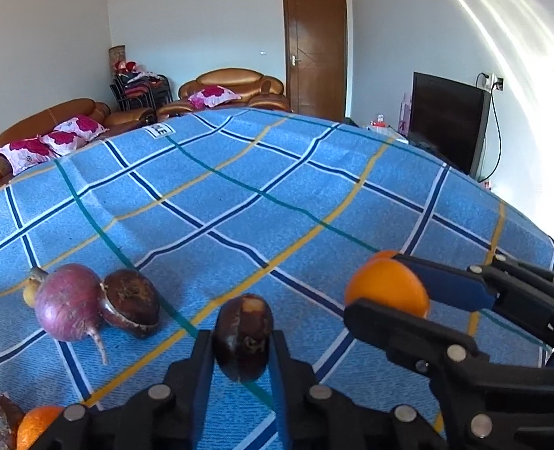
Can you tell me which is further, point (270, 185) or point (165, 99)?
point (165, 99)

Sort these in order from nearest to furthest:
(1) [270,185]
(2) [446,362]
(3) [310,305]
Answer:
(2) [446,362], (3) [310,305], (1) [270,185]

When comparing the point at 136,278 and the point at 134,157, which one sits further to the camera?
the point at 134,157

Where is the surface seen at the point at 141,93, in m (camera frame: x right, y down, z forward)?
(-1.671, -1.801, 3.091)

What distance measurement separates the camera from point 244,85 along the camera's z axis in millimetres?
3257

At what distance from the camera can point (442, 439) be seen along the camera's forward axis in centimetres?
4.8

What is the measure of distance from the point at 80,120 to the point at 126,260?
2900mm

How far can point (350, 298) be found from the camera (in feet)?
0.365

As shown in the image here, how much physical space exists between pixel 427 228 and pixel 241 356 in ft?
0.729

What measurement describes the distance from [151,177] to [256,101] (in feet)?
10.234

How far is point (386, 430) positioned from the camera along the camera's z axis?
2.30 inches

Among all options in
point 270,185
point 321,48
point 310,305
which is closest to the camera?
point 310,305

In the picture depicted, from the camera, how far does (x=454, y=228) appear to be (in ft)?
0.780

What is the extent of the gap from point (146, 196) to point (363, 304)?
0.265 meters

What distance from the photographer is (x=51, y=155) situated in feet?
5.571

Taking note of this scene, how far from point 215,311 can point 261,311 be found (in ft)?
0.220

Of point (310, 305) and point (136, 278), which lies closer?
point (136, 278)

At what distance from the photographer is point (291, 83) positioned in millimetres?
3742

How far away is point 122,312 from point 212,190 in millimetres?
191

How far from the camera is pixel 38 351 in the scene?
125 mm

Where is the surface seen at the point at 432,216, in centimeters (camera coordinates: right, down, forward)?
(15.6, -1.4, 25.1)

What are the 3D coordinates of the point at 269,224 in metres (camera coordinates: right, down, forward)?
(-0.007, -0.001, 0.252)

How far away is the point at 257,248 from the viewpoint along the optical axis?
221 millimetres
